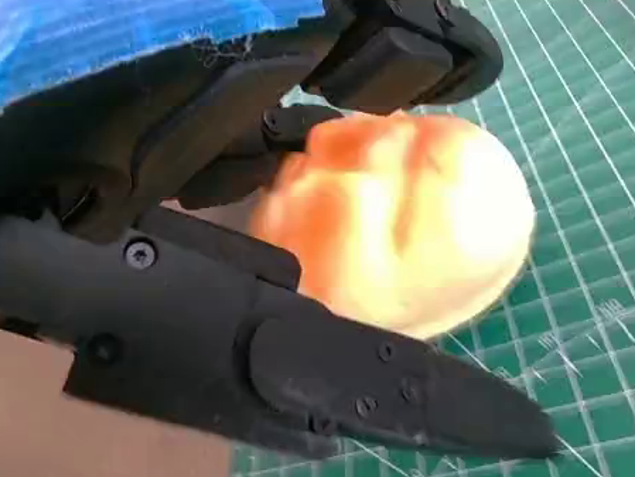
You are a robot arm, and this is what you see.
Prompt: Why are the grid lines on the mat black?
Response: The grid lines on the mat are white, not black.

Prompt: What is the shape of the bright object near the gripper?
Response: Rounded, like a bun

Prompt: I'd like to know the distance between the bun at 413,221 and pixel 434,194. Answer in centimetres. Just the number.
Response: 0.9

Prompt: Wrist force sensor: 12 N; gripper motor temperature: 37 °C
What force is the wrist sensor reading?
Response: The wrist force sensor is reading 12 N.

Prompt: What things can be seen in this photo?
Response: A black robotic gripper, a bright rounded yellow-orange object, something blue at the top left, and a green mat with white grid lines.

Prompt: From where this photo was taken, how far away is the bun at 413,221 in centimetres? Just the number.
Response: 13.1

